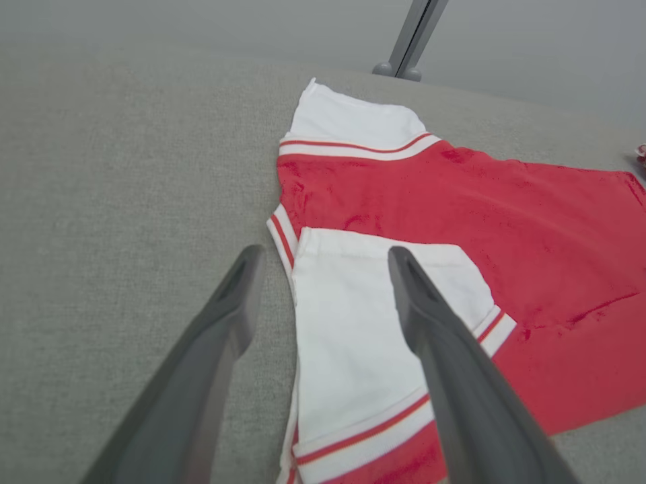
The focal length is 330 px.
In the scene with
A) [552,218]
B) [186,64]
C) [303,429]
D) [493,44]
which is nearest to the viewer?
[303,429]

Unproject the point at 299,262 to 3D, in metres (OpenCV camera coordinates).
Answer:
(-0.015, 0.013, 0.214)

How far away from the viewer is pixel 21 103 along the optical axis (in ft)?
0.842

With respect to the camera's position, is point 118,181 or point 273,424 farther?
point 118,181

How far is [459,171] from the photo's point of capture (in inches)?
11.84

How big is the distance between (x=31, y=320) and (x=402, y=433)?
0.657 ft

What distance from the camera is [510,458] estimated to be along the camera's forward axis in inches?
2.05

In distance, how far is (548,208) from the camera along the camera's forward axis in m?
0.299

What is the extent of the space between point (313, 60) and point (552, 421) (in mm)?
687

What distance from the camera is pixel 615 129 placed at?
0.478 meters

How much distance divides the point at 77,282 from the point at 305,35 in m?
0.606

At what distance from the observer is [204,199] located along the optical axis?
234 mm

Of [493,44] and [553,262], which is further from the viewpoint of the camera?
[493,44]

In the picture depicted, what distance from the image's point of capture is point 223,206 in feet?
0.769

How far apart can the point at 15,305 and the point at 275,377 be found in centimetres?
14.3

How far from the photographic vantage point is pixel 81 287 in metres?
0.188

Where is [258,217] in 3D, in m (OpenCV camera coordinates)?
(-0.045, -0.018, 0.235)

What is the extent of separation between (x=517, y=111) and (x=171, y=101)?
0.426 meters

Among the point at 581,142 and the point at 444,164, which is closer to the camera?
the point at 444,164

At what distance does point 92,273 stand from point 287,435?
0.464ft

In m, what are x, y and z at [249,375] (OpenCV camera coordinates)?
(-0.039, 0.072, 0.182)

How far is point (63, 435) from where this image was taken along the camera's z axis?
0.153 m

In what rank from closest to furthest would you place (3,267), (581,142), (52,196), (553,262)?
(3,267)
(52,196)
(553,262)
(581,142)
